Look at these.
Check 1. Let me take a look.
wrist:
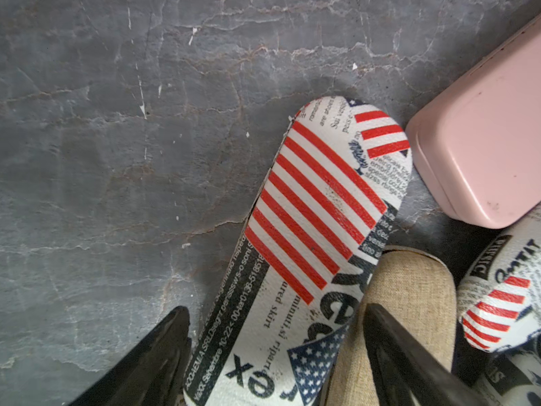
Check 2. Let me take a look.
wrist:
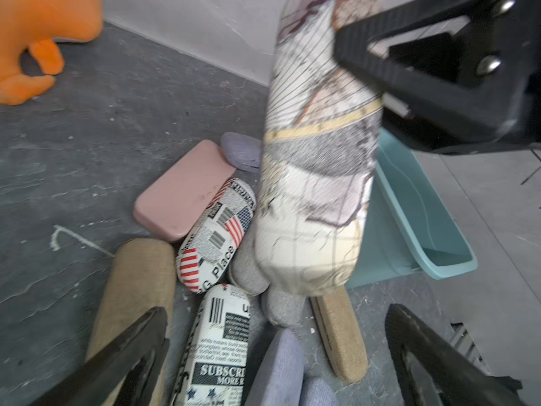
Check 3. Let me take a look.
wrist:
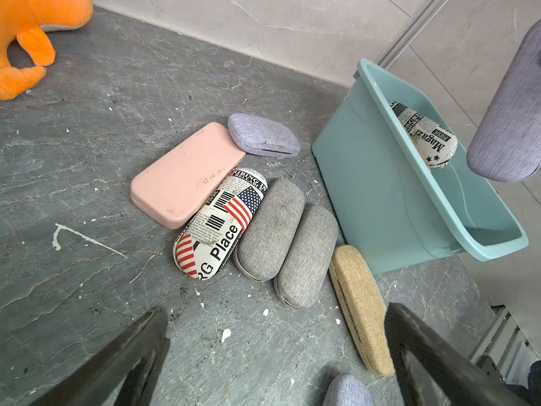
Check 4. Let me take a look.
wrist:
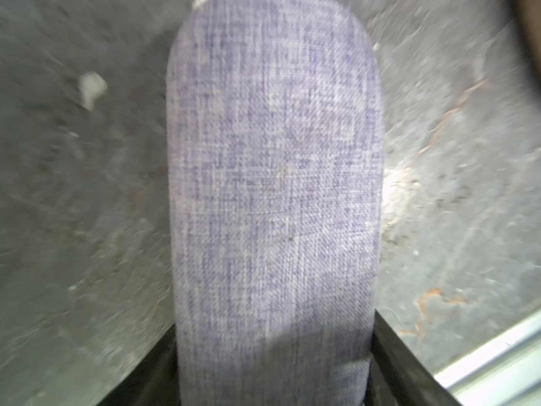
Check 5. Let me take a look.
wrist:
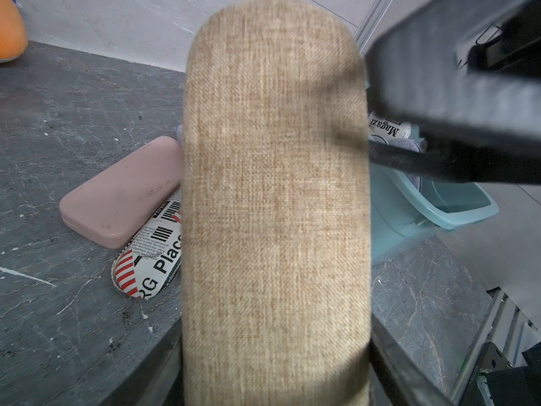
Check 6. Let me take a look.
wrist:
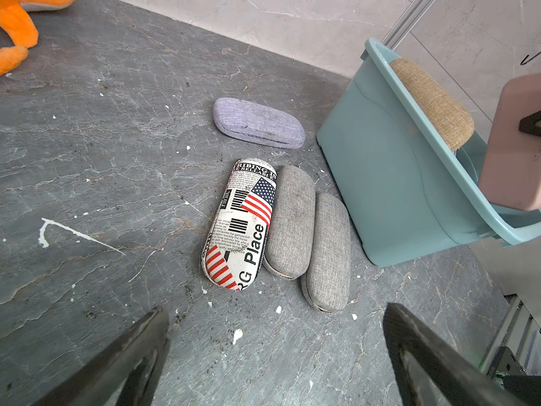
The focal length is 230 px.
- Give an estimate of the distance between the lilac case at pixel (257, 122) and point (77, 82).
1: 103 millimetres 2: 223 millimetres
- 2
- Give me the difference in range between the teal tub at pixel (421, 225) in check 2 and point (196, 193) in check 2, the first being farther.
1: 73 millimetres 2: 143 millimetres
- 2
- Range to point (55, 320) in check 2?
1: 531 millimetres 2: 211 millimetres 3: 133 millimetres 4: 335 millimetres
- 2
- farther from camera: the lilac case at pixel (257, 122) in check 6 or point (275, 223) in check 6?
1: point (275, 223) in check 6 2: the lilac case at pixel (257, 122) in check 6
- 2
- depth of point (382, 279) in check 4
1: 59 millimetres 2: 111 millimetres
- 2
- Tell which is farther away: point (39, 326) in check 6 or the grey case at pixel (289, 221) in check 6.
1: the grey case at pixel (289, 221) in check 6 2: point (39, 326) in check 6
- 1
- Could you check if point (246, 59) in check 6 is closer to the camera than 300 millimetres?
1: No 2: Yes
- 1
